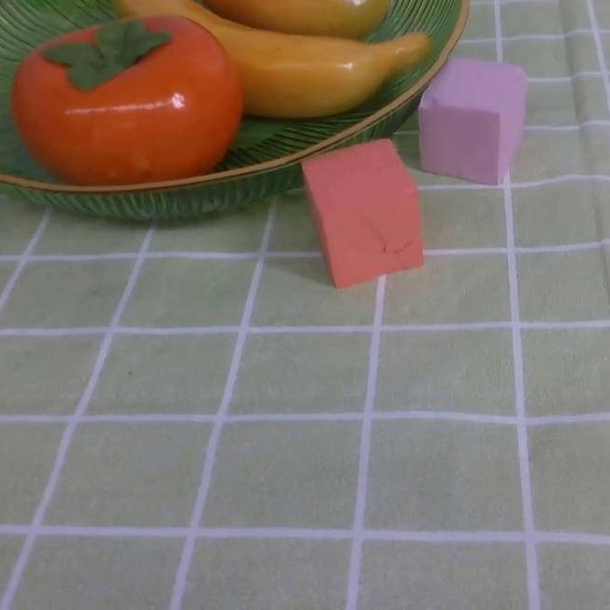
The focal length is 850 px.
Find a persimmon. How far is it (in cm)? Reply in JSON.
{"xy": [126, 87], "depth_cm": 31.5}
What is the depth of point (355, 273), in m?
0.308
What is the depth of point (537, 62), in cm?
41.0
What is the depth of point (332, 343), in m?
0.290
